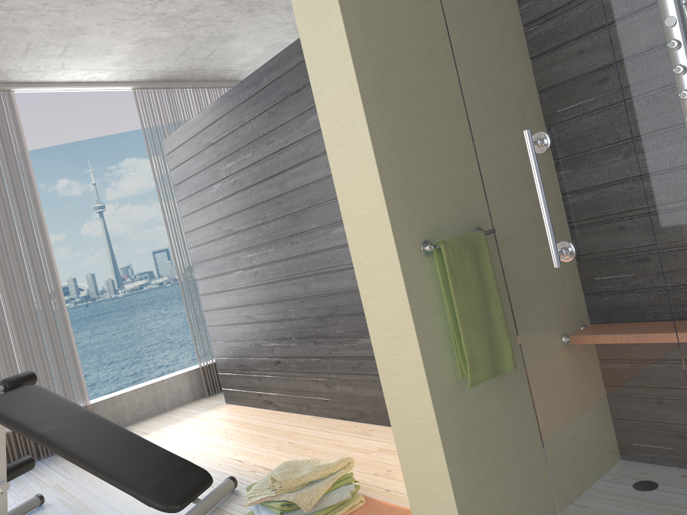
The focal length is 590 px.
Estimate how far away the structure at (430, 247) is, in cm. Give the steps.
Opposite edges: (421, 251), (492, 227)
True size ≈ 22.2 cm
Apparent size = sqrt((492 - 421)^2 + (251 - 227)^2) = 75 px
Distance from the camera = focal length * true size / apparent size = 590 * 22.2 / 75 = 174.6 cm
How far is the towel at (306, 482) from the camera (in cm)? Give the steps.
Opposite edges: (243, 504), (353, 461)
True size ≈ 47.2 cm
Apparent size = sqrt((353 - 243)^2 + (504 - 461)^2) = 118 px
Distance from the camera = focal length * true size / apparent size = 590 * 47.2 / 118 = 236.0 cm
